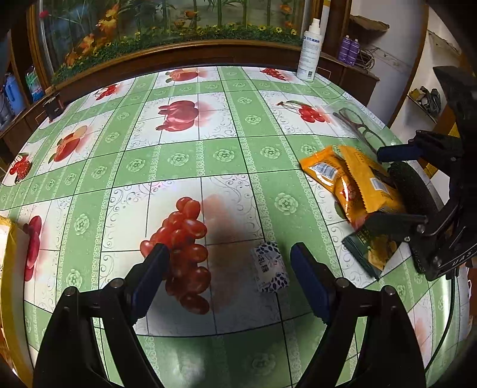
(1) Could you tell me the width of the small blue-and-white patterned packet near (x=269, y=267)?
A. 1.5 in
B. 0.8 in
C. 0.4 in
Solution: B
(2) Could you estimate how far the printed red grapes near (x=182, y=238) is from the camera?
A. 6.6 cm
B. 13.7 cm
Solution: B
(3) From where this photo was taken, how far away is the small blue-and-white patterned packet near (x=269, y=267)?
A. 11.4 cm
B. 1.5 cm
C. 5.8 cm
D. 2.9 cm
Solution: A
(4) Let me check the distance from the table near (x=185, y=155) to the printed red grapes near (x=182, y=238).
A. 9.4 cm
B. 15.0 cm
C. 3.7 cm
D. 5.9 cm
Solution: A
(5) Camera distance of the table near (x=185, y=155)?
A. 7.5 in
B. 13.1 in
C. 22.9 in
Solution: A
